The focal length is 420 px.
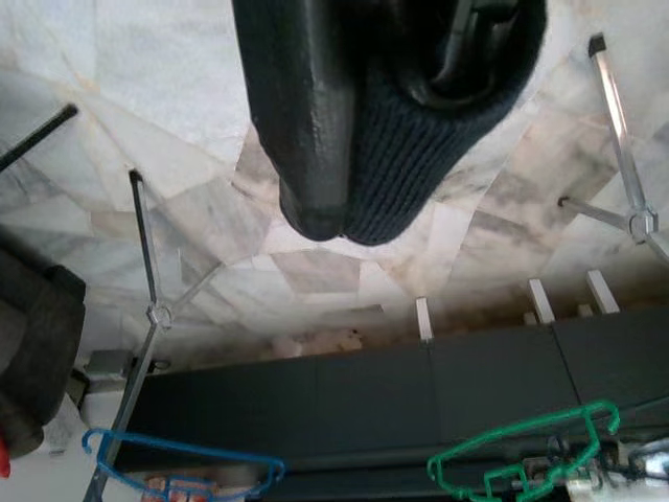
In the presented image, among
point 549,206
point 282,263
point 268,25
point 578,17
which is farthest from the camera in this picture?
point 282,263

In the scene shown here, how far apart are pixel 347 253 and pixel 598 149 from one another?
720 millimetres

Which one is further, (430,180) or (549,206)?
(549,206)

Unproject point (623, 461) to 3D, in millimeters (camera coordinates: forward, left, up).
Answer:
(1046, -733, -510)

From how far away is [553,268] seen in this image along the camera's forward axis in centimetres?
138.8

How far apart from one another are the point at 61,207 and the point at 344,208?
130.5 centimetres

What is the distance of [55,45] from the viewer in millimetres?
804

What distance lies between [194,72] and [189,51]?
1.65 inches

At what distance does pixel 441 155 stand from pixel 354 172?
1.4cm

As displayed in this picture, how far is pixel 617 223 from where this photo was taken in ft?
2.865

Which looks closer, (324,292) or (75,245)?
(75,245)

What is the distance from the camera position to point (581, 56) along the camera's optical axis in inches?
32.39

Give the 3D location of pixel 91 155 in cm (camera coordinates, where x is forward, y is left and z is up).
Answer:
(100.1, 58.6, 25.3)

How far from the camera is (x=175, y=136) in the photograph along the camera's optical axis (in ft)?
3.164

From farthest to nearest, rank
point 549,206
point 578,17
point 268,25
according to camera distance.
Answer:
1. point 549,206
2. point 578,17
3. point 268,25

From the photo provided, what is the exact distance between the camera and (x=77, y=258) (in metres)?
1.319

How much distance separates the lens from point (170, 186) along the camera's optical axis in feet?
3.554

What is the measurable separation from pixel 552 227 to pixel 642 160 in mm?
279

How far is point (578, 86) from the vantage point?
2.862 ft

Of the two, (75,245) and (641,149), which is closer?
(641,149)

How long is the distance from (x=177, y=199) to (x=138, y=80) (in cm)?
33.7

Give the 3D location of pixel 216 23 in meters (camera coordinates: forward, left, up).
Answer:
(0.773, 0.219, 0.442)

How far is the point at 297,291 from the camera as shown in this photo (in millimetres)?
1482
